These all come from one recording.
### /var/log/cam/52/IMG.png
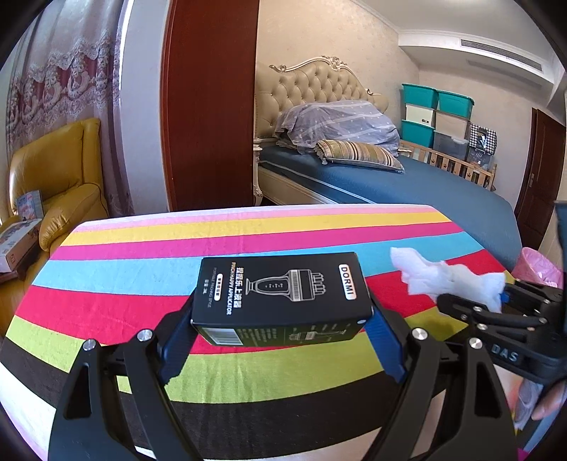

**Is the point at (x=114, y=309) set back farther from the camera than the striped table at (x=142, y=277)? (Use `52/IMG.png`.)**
no

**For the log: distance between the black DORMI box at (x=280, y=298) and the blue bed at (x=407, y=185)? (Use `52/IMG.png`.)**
Roughly 120.4 centimetres.

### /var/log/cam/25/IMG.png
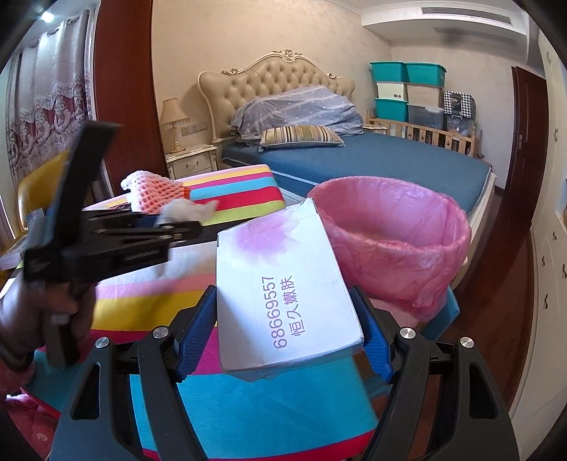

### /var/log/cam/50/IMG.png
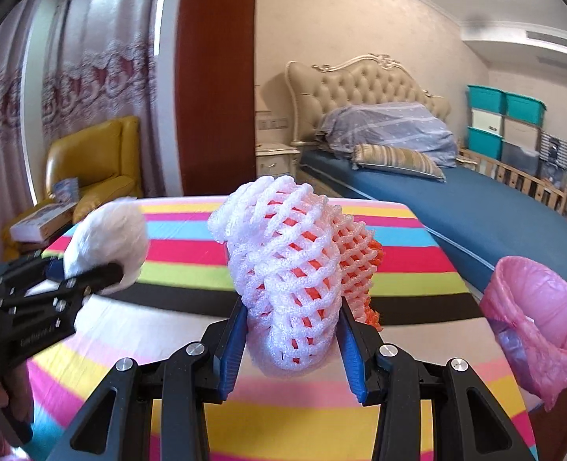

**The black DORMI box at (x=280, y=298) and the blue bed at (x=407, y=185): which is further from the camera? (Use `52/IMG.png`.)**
I'd go with the blue bed.

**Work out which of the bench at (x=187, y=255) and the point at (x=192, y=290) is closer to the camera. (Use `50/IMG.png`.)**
The point at (x=192, y=290) is nearer the lens.

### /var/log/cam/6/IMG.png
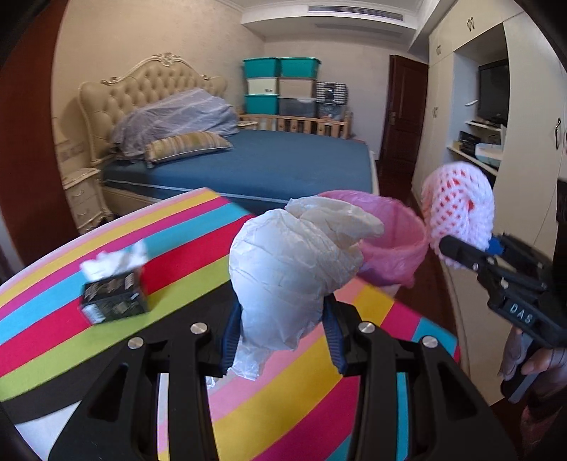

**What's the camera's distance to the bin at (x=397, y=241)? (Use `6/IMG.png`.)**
That's 44.7 centimetres.

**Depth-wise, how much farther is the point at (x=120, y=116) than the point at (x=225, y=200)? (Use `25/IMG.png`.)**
My estimate is 21.2 centimetres.

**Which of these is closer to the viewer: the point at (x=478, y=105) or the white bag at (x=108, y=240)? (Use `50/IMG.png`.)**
I'd say the white bag at (x=108, y=240).

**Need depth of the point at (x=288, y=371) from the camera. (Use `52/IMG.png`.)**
I'd estimate 14.2 centimetres.

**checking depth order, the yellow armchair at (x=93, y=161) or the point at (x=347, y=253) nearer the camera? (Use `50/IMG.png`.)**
The point at (x=347, y=253), by the look of it.

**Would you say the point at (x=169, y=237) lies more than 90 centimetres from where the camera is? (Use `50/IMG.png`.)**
no

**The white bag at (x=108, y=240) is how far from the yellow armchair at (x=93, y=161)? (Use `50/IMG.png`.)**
Around 159.2 centimetres, point to point.

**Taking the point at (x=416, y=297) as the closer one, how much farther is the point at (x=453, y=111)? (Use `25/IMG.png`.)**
164.4 centimetres farther.

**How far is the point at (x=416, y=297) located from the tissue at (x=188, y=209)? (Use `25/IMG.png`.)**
About 25.1 centimetres, straight-line.

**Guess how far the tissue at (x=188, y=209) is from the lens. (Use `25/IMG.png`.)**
20.3 centimetres, roughly.

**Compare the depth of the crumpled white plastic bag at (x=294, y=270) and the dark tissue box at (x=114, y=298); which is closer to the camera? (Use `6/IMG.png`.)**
The crumpled white plastic bag.

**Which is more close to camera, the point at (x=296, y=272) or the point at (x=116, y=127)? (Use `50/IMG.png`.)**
Looks like the point at (x=296, y=272).

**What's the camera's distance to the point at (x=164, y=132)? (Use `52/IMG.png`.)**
That's 46.3 centimetres.

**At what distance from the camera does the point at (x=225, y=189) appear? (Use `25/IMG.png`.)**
The depth is 42.1 centimetres.

